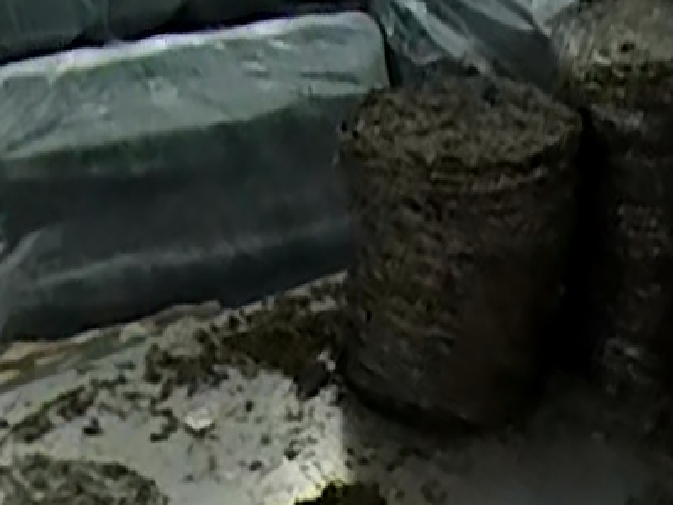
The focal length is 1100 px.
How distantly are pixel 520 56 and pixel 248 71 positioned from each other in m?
0.432

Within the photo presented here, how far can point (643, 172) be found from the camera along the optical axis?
0.948m

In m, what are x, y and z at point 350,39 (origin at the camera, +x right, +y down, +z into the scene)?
(0.024, -0.347, 1.792)

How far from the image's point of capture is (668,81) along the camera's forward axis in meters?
0.890

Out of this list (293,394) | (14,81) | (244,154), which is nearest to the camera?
(293,394)

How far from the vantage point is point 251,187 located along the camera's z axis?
1740 mm

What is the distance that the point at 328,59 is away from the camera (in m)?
1.764

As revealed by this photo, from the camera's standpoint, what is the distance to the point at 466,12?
1777 millimetres

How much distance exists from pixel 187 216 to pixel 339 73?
0.336 m

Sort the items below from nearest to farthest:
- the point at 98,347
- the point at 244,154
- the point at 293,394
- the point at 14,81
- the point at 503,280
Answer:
the point at 503,280
the point at 293,394
the point at 98,347
the point at 14,81
the point at 244,154

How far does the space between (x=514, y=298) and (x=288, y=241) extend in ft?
2.800

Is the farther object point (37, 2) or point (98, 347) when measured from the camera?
point (37, 2)

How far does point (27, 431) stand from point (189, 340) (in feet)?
0.650

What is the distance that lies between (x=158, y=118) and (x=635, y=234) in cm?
87.3

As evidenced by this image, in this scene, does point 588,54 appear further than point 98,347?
No

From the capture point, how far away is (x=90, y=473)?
706mm

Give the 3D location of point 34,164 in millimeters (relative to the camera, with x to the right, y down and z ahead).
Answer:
(-414, -122, 1543)

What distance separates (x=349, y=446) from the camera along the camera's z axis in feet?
3.302

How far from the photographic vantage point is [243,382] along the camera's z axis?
107.9 centimetres

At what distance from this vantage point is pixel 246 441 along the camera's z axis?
1.006m

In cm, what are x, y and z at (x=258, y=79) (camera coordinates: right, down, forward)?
(-12.2, -26.9, 172.9)

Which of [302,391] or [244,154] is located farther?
[244,154]

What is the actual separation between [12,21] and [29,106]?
147 mm
